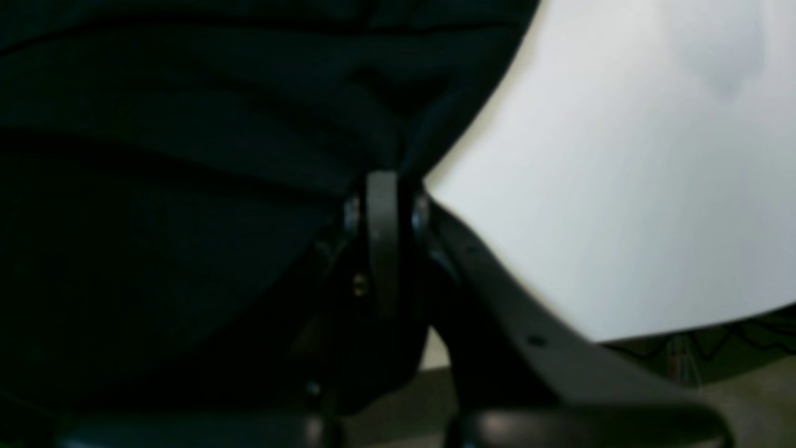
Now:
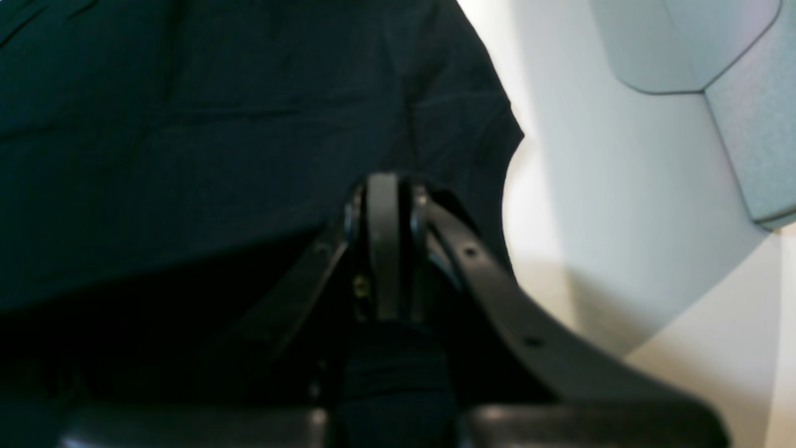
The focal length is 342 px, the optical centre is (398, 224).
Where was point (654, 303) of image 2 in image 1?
out of view
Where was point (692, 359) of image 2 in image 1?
out of view
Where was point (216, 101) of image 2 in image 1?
out of view
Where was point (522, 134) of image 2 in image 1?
out of view
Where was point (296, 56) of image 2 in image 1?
out of view
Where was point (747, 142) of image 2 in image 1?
out of view
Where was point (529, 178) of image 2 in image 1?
out of view
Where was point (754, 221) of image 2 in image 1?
out of view
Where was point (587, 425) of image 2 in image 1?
on the gripper
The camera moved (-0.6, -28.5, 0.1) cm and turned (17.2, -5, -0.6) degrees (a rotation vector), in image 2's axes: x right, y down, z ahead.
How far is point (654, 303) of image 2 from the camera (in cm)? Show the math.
Match in image 1: out of view, so can't triangulate
Depth ~ 20.1 cm
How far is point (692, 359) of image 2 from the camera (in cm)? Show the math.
Match in image 1: out of view, so can't triangulate
Depth ~ 19.2 cm
